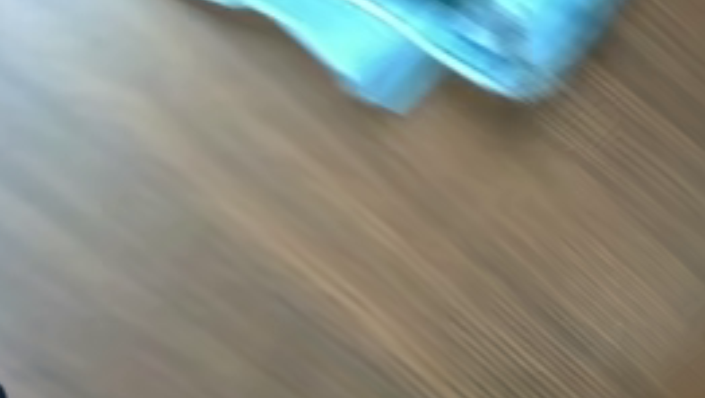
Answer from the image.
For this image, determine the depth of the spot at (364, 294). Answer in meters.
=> Depth: 0.309 meters.
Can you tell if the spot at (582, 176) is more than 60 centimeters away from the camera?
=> no
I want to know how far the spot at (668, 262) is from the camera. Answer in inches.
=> The depth is 12.7 inches.
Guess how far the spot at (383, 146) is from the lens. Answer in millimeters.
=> The camera is 307 millimeters from the spot at (383, 146).
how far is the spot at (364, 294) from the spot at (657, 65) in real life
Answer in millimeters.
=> approx 139 millimeters
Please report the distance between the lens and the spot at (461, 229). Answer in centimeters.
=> 31.2 centimeters.
